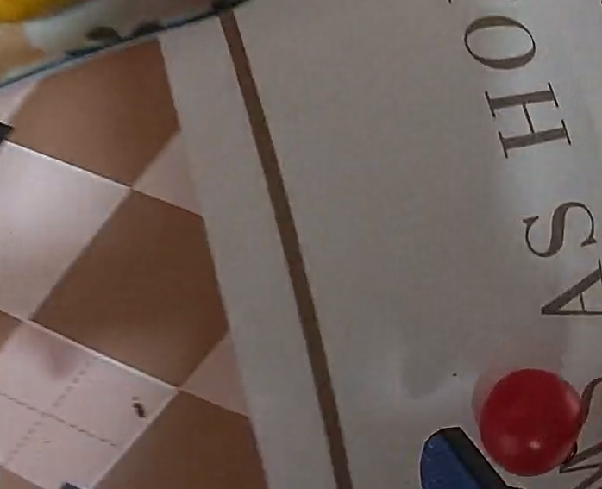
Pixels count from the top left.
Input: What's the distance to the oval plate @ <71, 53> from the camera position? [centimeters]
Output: 12.2 cm
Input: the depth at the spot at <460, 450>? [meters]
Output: 0.101 m
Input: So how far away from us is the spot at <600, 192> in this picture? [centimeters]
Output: 16.2 cm
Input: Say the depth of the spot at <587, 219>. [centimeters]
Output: 16.1 cm
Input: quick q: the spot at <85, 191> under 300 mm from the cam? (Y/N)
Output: Y
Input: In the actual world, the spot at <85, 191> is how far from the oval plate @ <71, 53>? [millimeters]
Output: 43 mm
